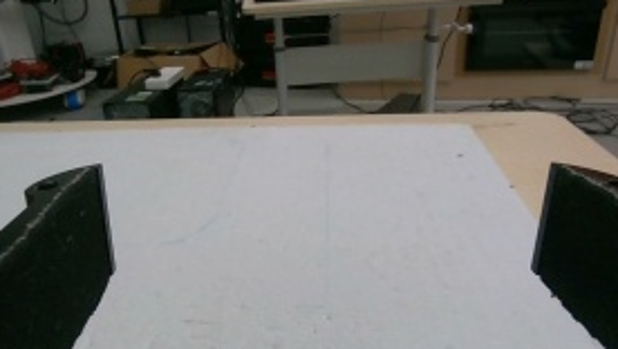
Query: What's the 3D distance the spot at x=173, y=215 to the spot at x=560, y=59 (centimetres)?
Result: 282.6cm
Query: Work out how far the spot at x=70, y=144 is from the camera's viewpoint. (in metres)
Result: Looks like 0.450m.
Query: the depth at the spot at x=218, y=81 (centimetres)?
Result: The spot at x=218, y=81 sits about 191.6cm away.
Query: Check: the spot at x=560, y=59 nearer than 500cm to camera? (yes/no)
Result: yes
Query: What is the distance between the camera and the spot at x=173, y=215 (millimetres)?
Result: About 320mm from the camera.
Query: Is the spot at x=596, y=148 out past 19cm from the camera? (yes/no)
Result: yes
